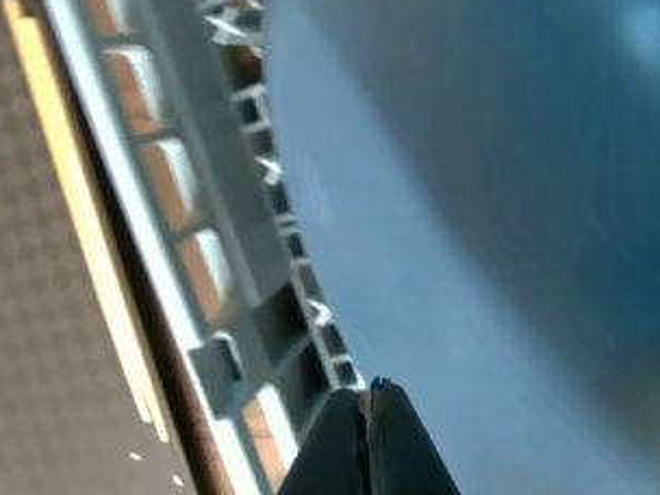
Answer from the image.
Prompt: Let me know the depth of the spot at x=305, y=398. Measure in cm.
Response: 33.4 centimeters

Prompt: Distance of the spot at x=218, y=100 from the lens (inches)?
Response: 12.5 inches

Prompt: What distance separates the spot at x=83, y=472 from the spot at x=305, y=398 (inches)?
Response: 7.2 inches

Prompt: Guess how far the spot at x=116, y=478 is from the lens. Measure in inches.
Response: 17.0 inches

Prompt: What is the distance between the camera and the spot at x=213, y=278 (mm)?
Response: 286 millimeters

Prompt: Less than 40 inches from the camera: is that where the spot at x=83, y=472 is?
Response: yes

